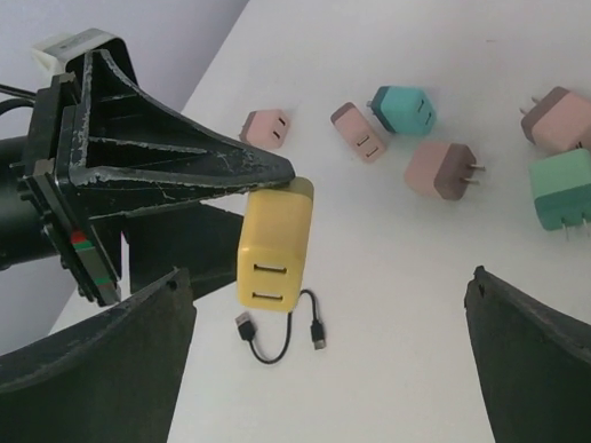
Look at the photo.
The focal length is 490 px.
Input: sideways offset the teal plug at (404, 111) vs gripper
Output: Right 6.1 cm
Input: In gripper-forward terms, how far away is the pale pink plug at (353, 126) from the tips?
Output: About 26.7 cm
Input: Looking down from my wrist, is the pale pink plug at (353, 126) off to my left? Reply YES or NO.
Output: NO
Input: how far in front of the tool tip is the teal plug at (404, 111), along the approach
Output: About 26.0 cm
